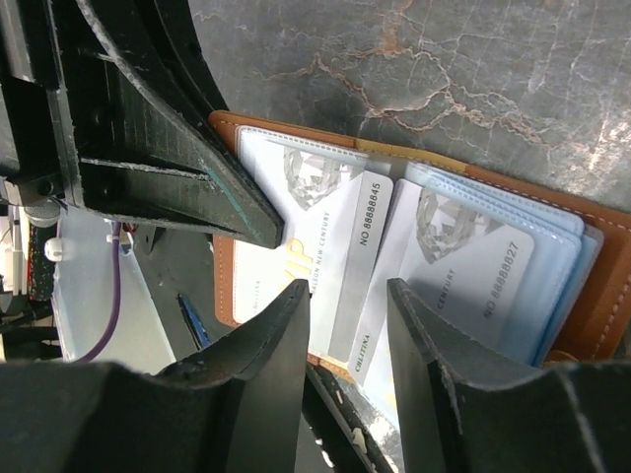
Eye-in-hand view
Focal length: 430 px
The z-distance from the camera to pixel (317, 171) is 15.6 cm.
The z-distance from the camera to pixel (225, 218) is 17.3 cm.
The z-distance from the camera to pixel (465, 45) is 13.9 cm.
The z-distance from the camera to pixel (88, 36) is 15.4 cm.
